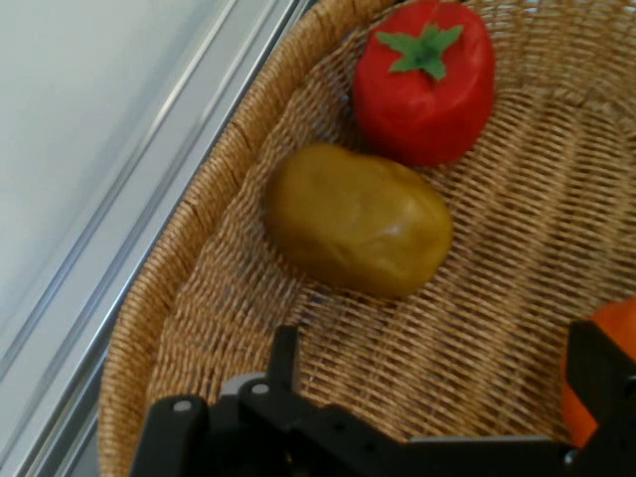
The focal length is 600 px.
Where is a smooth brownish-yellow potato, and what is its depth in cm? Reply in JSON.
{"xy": [352, 218], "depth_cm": 26.3}
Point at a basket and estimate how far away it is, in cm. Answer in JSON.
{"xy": [458, 358], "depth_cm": 28.0}
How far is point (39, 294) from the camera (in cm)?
37.6
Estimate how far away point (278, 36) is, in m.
0.441
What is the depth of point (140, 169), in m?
0.405
